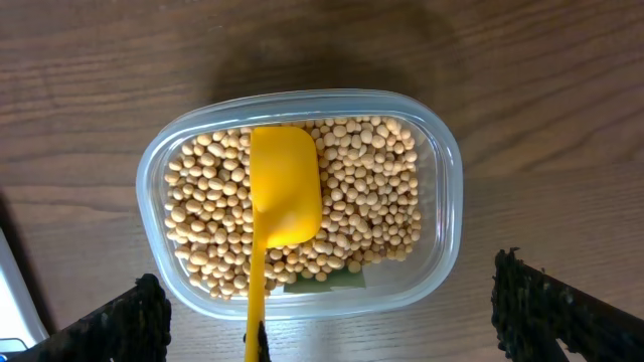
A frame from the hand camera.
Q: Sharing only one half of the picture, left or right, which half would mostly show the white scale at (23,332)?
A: Left.
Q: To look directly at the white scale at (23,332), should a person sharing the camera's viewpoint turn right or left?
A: Left.
